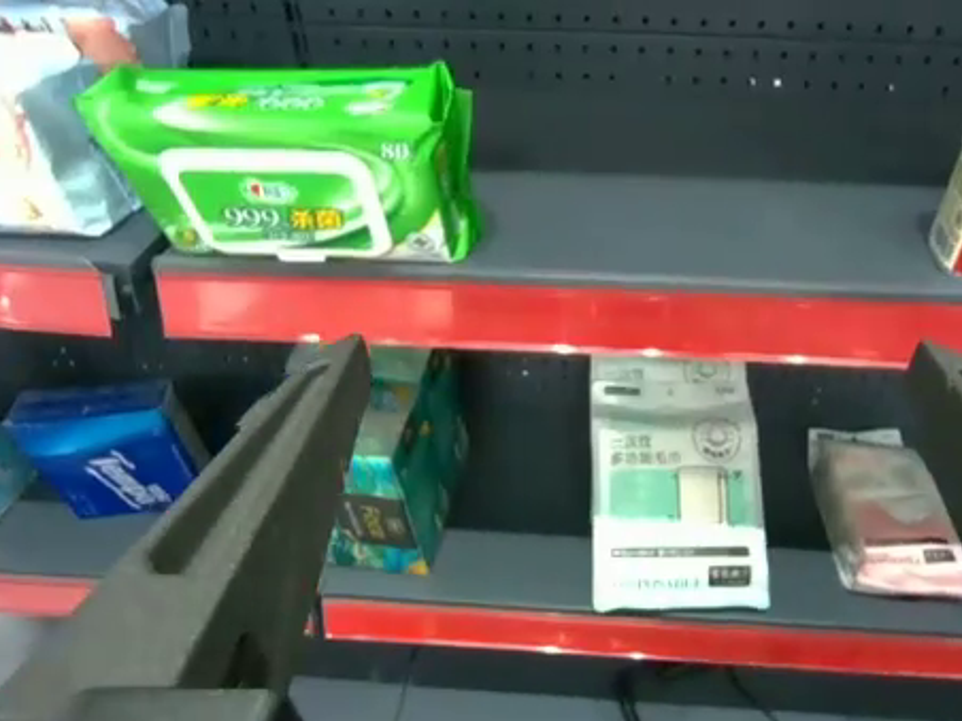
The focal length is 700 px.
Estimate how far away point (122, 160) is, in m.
0.372
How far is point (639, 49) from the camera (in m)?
0.608
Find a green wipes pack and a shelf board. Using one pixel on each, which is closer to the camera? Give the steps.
Green wipes pack: pixel (290, 162), depth ≈ 36.5 cm
Shelf board: pixel (692, 266), depth ≈ 42.2 cm
Depths: 36.5 < 42.2
Closer to the camera: green wipes pack
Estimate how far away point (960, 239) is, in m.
0.413
